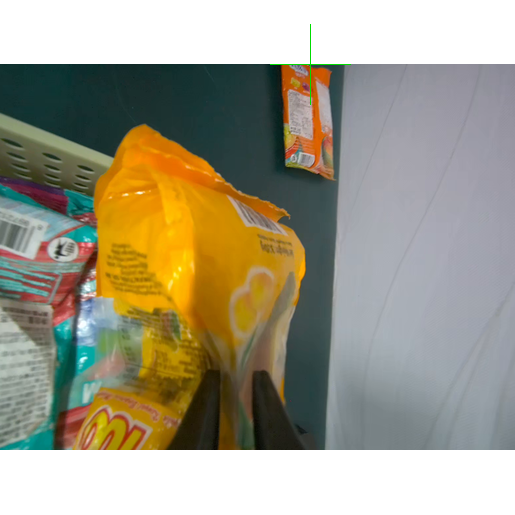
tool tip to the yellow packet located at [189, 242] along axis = 0.9 centimetres
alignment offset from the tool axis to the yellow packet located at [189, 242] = Left: 1.6 centimetres, then up: 5.7 centimetres
